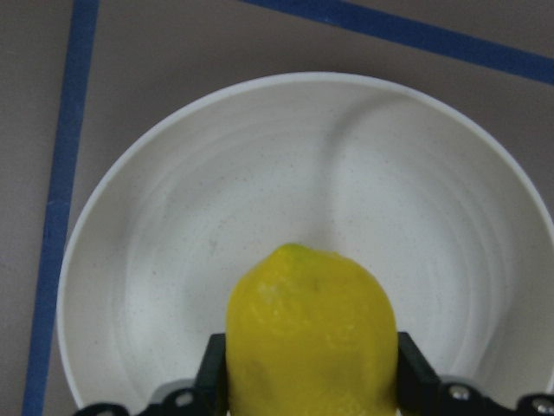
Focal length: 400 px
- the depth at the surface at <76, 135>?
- 0.168 metres
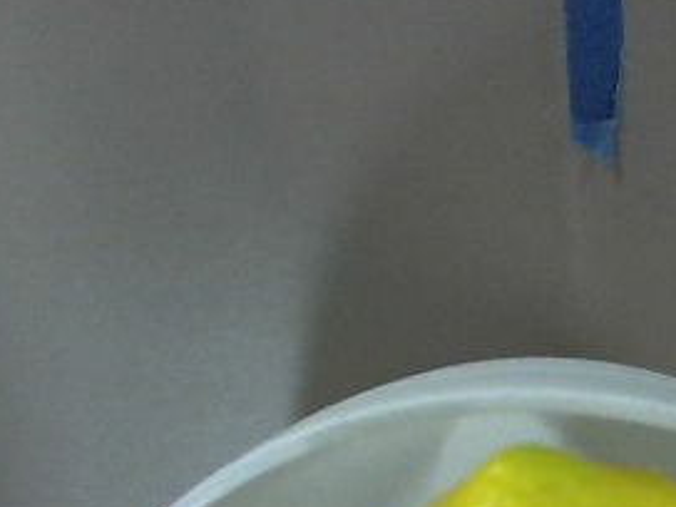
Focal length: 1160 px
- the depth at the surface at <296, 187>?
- 0.218 metres
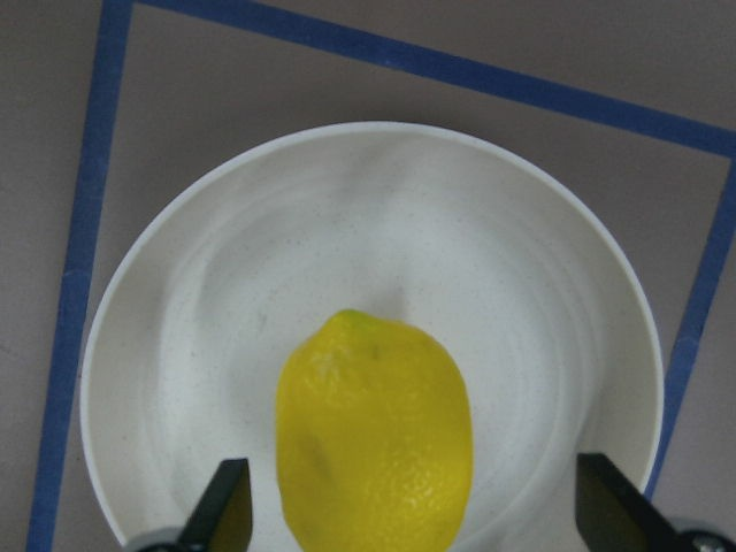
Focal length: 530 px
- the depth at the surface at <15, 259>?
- 0.193 metres
